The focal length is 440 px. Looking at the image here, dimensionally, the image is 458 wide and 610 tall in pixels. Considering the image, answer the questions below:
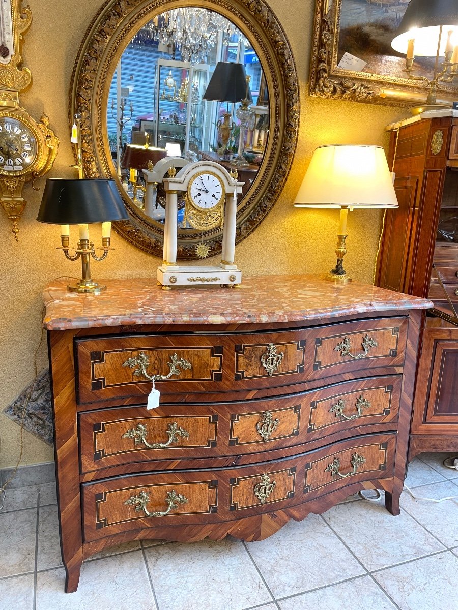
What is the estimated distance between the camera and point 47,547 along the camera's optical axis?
1.64 m

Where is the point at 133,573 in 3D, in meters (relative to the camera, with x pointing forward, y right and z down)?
(1.54, -0.34, 0.94)

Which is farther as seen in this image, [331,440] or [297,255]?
[297,255]

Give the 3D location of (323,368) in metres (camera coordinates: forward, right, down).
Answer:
(1.58, 0.34, 0.23)

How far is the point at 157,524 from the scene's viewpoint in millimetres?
1509

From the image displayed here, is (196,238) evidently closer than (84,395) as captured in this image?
No

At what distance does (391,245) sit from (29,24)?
176 centimetres

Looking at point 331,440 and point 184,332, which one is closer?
point 184,332

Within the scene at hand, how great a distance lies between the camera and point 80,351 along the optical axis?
1.30 meters

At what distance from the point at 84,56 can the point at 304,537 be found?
203 centimetres

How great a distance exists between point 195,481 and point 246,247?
3.42ft

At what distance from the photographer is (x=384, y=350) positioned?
1.70 metres

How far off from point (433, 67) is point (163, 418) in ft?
6.65

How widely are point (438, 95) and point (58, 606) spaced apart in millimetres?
2639

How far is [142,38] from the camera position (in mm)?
1690

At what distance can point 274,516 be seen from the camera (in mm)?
1614

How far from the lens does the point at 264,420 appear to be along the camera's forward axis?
1512mm

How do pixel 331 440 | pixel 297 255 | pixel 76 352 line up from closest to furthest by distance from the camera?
pixel 76 352
pixel 331 440
pixel 297 255

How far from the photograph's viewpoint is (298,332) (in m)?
1.48

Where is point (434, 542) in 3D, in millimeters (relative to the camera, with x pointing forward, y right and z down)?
(1745, 820, 946)

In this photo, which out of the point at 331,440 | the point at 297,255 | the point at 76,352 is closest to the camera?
the point at 76,352

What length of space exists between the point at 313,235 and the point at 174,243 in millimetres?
789

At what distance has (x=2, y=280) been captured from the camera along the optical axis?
1.74 meters
